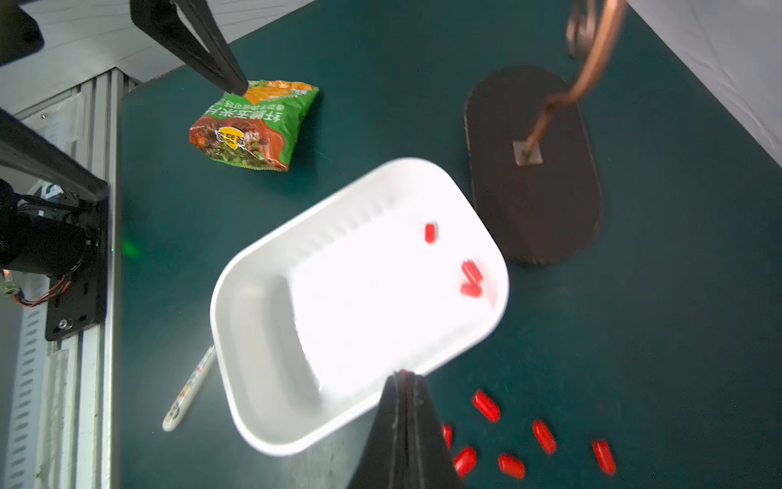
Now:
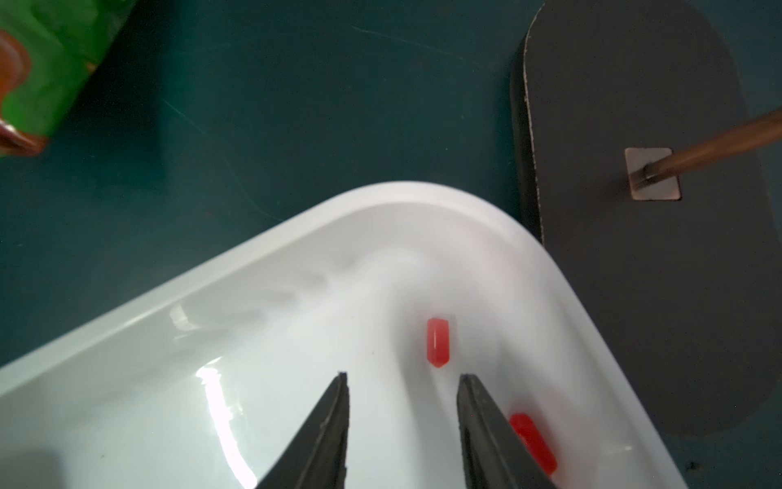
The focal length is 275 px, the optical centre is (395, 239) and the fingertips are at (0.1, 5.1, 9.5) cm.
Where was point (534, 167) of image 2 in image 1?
[469, 157]
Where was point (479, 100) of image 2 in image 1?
[450, 131]
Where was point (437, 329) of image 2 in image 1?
[429, 228]
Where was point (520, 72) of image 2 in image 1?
[463, 117]
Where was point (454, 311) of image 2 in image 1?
[436, 220]
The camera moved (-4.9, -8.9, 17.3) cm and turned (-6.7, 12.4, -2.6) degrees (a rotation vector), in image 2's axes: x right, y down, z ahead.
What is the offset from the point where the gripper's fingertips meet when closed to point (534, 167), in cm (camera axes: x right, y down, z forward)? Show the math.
In image 1: (469, 157)
Lens distortion: small
Without the rotation = (469, 157) rotated by (6.7, -12.4, 2.6) degrees = (414, 126)
Disparity in x = 414 - 534 = -120 px
Pixels from centre = 414 - 395 = 19 px
Depth = (focal length · move right - pixels from centre · move ahead) / disparity = (275 · (-4.9) - 19 · 17.3) / (-120) = (-1347.5 - 328.7) / (-120) = -1676.2 / (-120) = 14.0 cm
Right of the camera ≈ 7.1 cm
Down from the camera ≈ -3.4 cm
From the fingertips = (right, down, depth) - fingertips = (7.1, -3.4, 14.0) - (0.1, 5.1, 9.5) = (7.0, -8.5, 4.5) cm
If I closed now, would that point be between the fingertips? no
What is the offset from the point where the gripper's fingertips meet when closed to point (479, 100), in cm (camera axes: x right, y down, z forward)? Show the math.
In image 1: (450, 131)
Lens distortion: small
Without the rotation = (450, 131) rotated by (6.7, -12.4, 2.6) degrees = (397, 96)
Disparity in x = 397 - 479 = -82 px
Pixels from centre = 397 - 395 = 2 px
Depth = (focal length · move right - pixels from centre · move ahead) / disparity = (275 · (-4.9) - 2 · 17.3) / (-82) = (-1347.5 - 34.6) / (-82) = -1382.1 / (-82) = 16.9 cm
Right of the camera ≈ 5.1 cm
Down from the camera ≈ -7.9 cm
From the fingertips = (right, down, depth) - fingertips = (5.1, -7.9, 16.9) - (0.1, 5.1, 9.5) = (5.0, -13.0, 7.4) cm
If I closed now, would that point be between the fingertips? no
